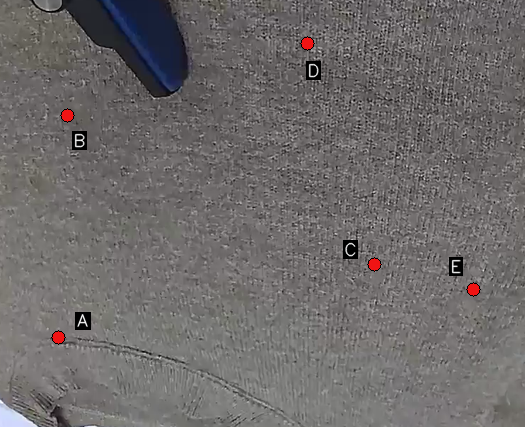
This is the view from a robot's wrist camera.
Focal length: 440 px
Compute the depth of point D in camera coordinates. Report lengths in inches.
3.7 inches
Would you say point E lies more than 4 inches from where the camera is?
Yep
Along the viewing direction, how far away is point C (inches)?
4.9 inches
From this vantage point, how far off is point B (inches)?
4.6 inches
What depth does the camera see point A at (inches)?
6.9 inches
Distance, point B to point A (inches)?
4.2 inches
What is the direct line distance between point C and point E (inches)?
1.3 inches
